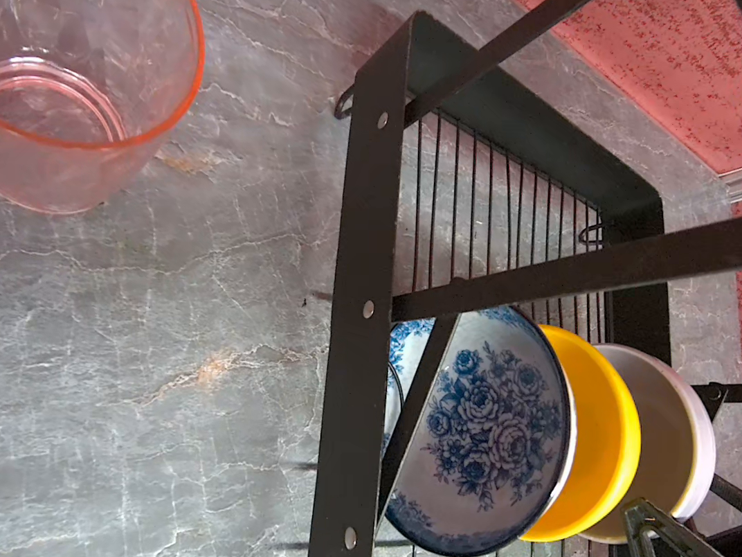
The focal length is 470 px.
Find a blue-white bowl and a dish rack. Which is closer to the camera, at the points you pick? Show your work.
Blue-white bowl: pixel (482, 472), depth ≈ 23.7 cm
Dish rack: pixel (492, 210), depth ≈ 36.9 cm
Depths: 23.7 < 36.9
Closer: blue-white bowl
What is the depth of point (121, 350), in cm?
21.4
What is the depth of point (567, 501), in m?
0.237
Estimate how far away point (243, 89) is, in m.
0.264
